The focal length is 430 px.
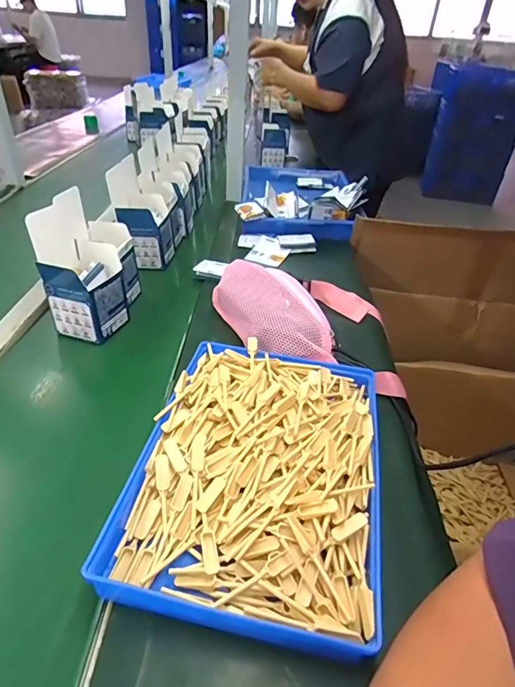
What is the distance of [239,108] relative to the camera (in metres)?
0.986

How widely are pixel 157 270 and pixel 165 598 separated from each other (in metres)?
0.639

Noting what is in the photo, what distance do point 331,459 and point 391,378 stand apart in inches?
7.18

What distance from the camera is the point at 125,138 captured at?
5.464 feet

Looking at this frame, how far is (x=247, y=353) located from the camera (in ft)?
1.841

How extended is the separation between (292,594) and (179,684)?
0.104 meters

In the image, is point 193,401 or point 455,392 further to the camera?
point 455,392

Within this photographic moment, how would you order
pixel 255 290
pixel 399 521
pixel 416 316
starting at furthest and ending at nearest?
pixel 416 316
pixel 255 290
pixel 399 521

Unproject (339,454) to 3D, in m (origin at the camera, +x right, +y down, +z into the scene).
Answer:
(0.084, 0.113, 0.438)

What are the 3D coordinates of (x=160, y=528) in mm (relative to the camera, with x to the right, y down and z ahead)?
(-89, 169, 393)

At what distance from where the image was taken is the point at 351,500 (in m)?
0.402

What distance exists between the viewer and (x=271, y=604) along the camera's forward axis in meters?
0.349

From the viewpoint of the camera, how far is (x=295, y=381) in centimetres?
53.4

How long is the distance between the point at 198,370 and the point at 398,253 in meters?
0.617

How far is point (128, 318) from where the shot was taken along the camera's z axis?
695 millimetres

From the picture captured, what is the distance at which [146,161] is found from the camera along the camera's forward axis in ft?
3.303

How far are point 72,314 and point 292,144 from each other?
5.304 feet

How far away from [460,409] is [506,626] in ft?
2.372

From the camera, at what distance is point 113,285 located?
0.647m

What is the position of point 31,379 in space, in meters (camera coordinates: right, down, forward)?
(-0.597, 0.095, 1.138)

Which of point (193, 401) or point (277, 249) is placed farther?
point (277, 249)

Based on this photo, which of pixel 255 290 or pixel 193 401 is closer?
pixel 193 401

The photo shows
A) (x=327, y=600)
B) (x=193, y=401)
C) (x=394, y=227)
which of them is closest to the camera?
(x=327, y=600)
